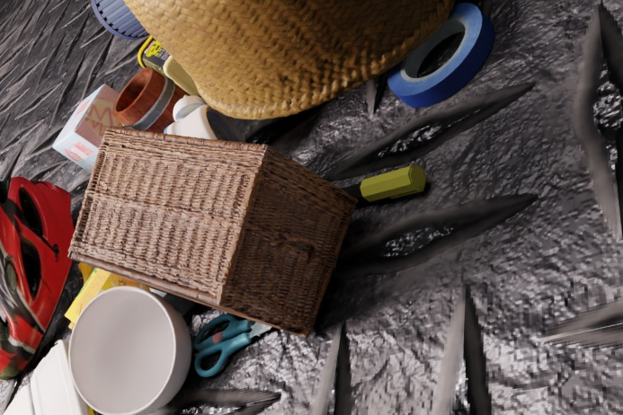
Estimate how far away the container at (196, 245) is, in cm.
63.7
